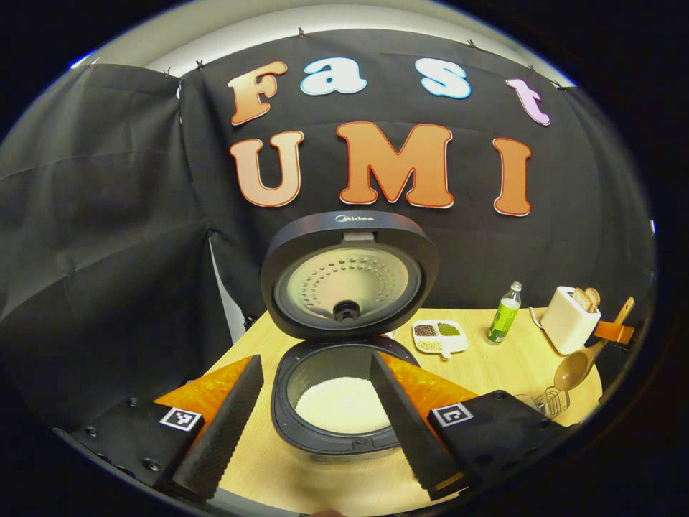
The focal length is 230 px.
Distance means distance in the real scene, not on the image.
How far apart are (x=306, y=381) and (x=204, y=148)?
105.5cm

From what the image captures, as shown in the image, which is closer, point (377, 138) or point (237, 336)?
point (377, 138)

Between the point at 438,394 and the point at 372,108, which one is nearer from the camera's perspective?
the point at 438,394

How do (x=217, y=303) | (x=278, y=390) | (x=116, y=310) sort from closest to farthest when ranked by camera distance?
(x=278, y=390)
(x=116, y=310)
(x=217, y=303)

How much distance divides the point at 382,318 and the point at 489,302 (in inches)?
25.52

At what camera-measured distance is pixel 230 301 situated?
1096mm

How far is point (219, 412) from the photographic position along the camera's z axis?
0.06 meters

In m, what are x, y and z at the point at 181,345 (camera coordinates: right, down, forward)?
(-0.682, 0.428, 0.735)

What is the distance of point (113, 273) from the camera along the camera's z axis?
417 mm

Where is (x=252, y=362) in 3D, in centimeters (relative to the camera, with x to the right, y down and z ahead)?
(-5.5, 7.5, 12.1)

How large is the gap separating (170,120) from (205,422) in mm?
1195

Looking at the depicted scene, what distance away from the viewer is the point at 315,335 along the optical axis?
15.11 inches

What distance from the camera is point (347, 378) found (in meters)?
0.40

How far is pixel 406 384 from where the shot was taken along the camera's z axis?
10.1 cm

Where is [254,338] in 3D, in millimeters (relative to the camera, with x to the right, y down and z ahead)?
(-257, 268, 596)

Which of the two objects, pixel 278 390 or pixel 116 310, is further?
pixel 116 310

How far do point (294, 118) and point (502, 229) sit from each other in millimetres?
860

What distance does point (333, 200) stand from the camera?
0.77 metres

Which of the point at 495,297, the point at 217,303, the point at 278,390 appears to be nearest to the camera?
the point at 278,390

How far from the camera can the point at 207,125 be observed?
0.72 metres

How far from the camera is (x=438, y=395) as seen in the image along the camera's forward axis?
0.09 meters

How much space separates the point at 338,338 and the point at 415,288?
0.18 metres

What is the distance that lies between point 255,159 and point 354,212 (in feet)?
2.41
